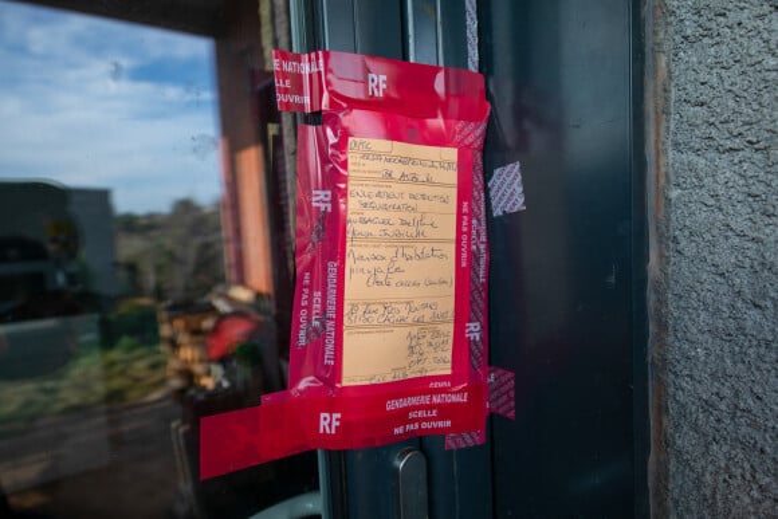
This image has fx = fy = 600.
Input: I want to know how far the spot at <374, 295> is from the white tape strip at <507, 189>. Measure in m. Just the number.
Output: 0.155
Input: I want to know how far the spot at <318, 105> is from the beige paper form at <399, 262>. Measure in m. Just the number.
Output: 0.143
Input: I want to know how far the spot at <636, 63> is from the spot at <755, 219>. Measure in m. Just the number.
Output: 0.141
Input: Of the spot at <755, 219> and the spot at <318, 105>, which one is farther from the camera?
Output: spot at <318, 105>
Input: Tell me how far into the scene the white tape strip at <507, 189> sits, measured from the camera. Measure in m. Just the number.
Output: 0.538
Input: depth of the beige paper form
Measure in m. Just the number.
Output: 0.505
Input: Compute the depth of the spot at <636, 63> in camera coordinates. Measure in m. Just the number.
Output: 0.448
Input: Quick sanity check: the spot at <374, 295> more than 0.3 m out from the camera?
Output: yes
